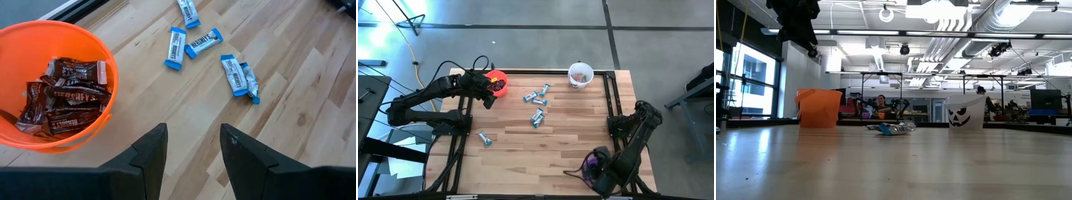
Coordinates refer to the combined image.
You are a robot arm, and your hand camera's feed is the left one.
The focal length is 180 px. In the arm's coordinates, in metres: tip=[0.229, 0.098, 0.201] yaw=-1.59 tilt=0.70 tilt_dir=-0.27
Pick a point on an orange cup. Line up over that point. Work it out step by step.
Orange cup: pixel (105, 61)
Going straight down, the gripper lands at: (159, 152)
Gap right in the image ≈ -0.085 m
Gap up in the image ≈ 0.109 m
Image right, in the arm's axes = (cos(yaw), sin(yaw)) = (cos(-1.59), sin(-1.59)) = (-0.019, -1.000)
Image up, in the arm's axes = (-sin(yaw), cos(yaw)) = (1.000, -0.019)
Move = gap right × image right + gap up × image up = -0.085 × (-0.019, -1.000) + 0.109 × (1.000, -0.019) = (0.111, 0.083) m
New position = tip + move = (0.229, 0.098) + (0.111, 0.083) = (0.340, 0.181) m
Length of the move = √(0.111² + 0.083²) = 0.139 m
Lined up already (within 0.02 m)? 0.139 ≥ 0.02, so no
